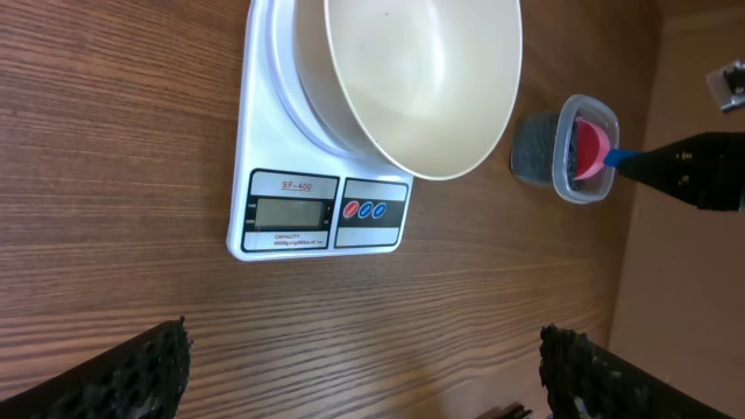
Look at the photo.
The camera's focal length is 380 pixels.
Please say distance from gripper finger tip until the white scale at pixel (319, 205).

186 mm away.

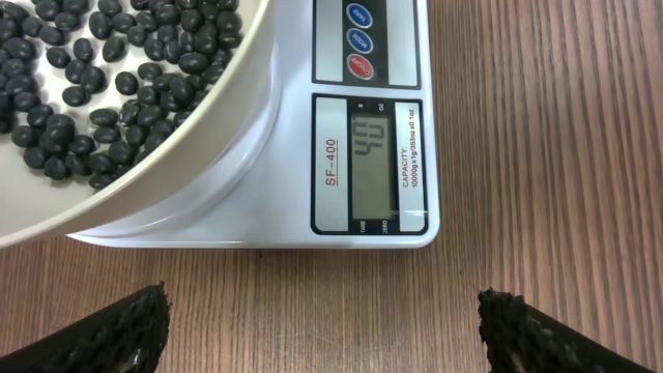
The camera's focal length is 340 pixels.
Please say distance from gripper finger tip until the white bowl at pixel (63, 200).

114 mm away.

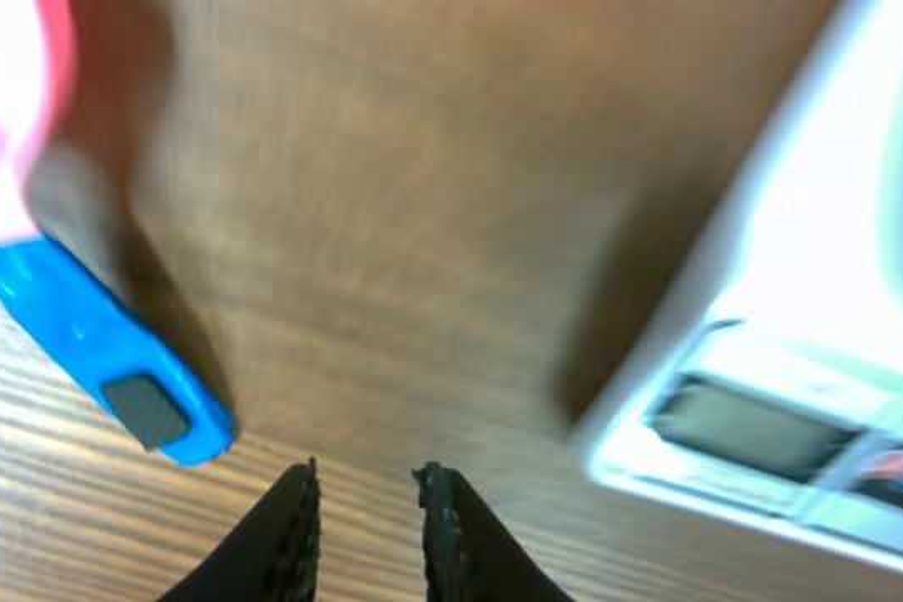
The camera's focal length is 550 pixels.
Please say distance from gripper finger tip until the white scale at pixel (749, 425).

121 mm away.

